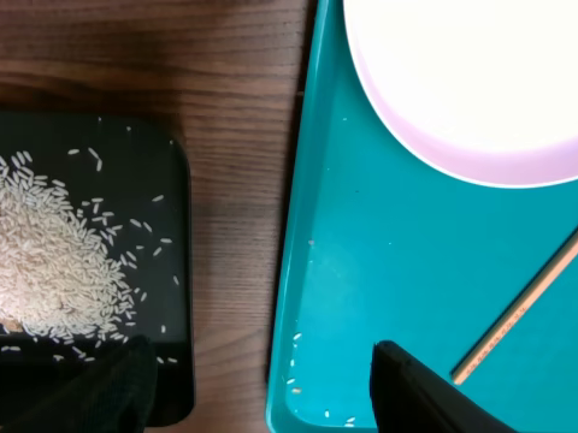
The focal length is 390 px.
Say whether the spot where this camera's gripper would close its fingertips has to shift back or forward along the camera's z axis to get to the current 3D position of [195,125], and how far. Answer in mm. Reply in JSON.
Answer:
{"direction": "forward", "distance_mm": 100}

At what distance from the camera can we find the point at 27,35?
0.169 meters

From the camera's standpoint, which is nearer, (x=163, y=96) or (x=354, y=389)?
(x=163, y=96)

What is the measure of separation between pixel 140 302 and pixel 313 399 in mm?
144

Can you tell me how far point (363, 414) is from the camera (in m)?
0.295

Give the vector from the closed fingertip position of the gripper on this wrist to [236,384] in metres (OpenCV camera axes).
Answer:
(-0.031, 0.086, 0.182)

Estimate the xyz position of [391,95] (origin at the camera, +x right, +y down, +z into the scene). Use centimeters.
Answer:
(4.8, -5.7, 18.8)

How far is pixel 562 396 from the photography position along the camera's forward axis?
30.4 centimetres

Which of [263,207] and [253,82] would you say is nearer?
[253,82]

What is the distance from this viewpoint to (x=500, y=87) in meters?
0.194

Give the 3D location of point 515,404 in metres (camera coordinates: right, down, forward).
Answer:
(0.172, 0.143, 0.304)

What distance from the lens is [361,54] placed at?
0.574 ft

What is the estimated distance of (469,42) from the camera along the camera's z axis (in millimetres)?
184

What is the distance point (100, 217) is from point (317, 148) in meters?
0.122

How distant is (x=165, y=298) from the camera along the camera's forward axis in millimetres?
235

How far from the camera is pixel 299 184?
0.678 ft

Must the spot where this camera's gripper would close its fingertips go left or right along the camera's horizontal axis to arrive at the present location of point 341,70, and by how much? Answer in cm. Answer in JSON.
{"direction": "right", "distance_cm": 3.1}

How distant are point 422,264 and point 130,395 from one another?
0.649 feet

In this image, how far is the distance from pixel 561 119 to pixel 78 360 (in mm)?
315

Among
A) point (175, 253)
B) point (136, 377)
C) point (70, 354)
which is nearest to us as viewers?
point (136, 377)

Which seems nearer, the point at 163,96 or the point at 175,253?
the point at 163,96

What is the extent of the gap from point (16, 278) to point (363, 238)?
0.660ft

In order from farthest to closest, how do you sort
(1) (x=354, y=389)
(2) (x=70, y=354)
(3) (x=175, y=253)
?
(1) (x=354, y=389) → (2) (x=70, y=354) → (3) (x=175, y=253)

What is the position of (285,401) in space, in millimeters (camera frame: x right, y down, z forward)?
(-2, 133, 282)

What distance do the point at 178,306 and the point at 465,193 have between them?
0.180 meters

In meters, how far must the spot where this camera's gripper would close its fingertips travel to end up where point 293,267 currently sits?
0.134

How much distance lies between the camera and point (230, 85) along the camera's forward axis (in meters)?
0.188
